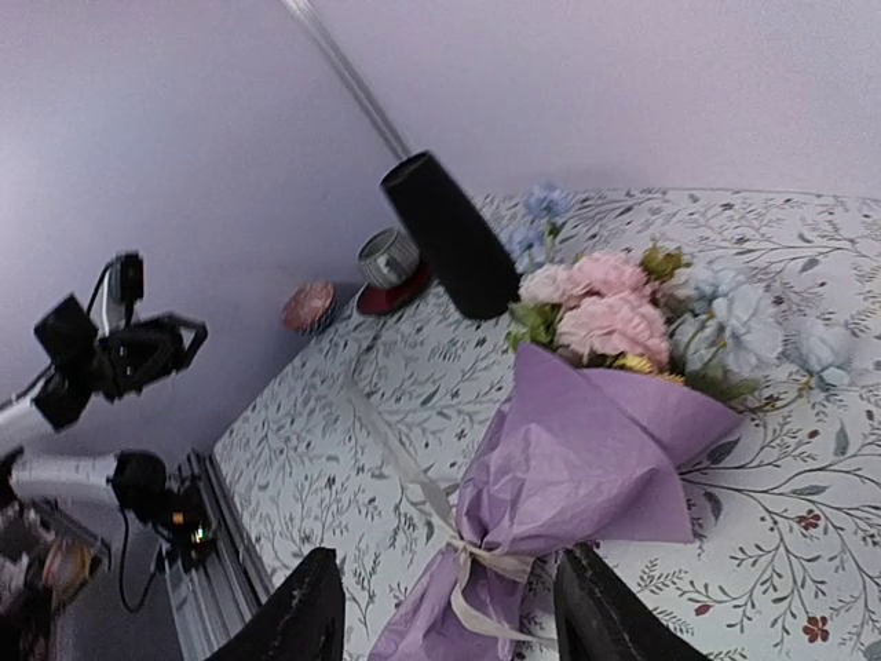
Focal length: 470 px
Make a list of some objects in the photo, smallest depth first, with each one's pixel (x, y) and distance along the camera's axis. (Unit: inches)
- blue flower: [823, 351]; 11.0 in
- blue flower: [753, 339]; 11.1 in
- purple wrapped flower bouquet: [628, 369]; 11.7 in
- blue flower: [712, 280]; 12.2 in
- blue flower: [694, 340]; 12.7 in
- blue flower: [525, 244]; 20.5 in
- blue flower: [548, 201]; 20.6 in
- black cylinder: [481, 278]; 22.0 in
- silver metal cup: [390, 258]; 28.8 in
- dark red coaster: [372, 300]; 31.1 in
- pink round object: [310, 302]; 33.6 in

